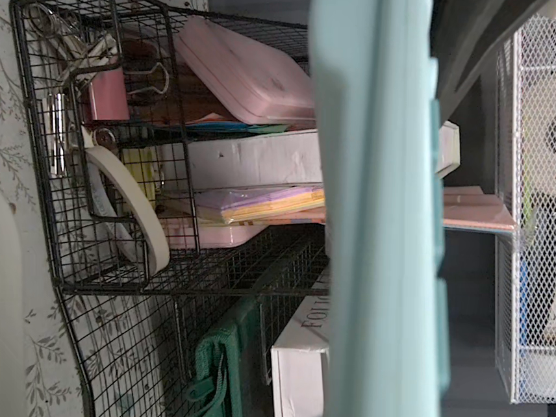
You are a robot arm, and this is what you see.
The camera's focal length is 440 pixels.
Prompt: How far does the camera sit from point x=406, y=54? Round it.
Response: 0.07 meters.

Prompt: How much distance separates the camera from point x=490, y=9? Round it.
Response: 0.10 meters.

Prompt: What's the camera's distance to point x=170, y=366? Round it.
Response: 0.48 meters.

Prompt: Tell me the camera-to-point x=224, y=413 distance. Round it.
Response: 0.33 meters.

